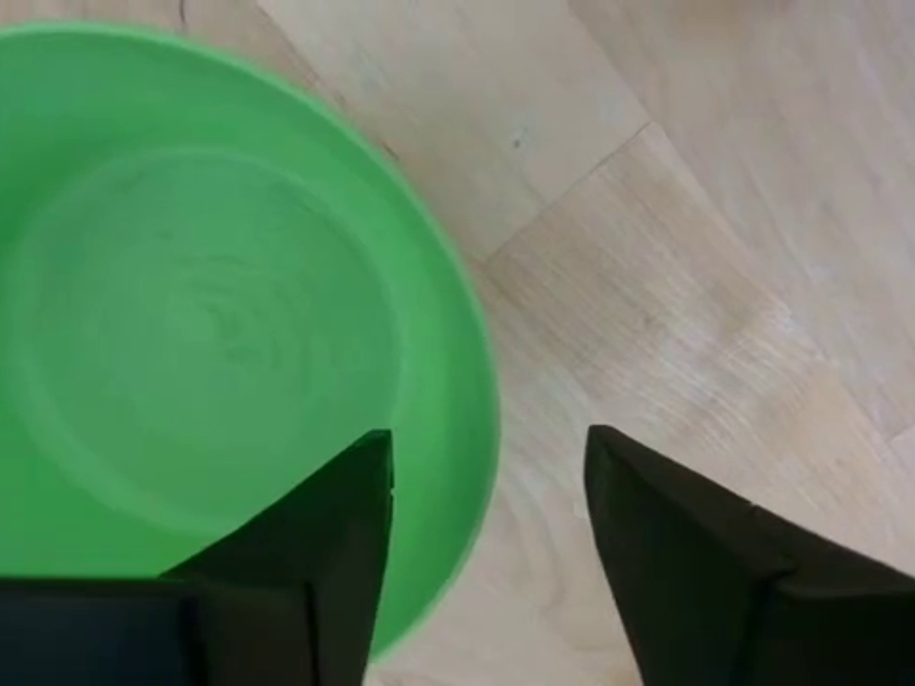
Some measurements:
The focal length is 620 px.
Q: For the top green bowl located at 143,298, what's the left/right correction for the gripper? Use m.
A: Left 0.07 m.
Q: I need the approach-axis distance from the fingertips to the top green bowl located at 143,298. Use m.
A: 0.03 m.
